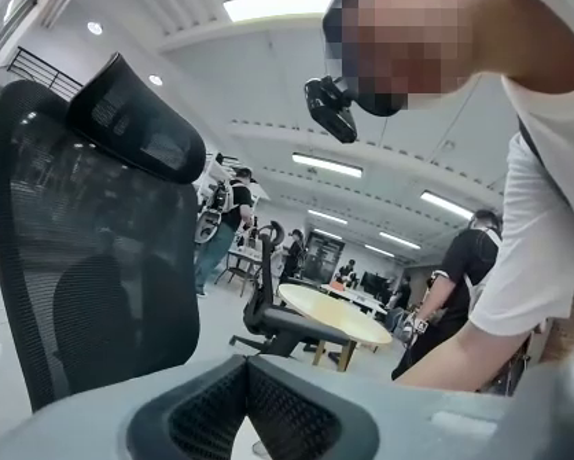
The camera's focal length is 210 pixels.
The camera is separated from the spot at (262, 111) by 3.013 meters.
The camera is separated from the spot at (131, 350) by 0.283 meters.
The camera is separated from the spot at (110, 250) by 0.266 meters.
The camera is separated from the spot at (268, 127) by 3.371 meters.
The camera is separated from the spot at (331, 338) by 0.507 meters.
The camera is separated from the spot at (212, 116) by 3.172 meters.
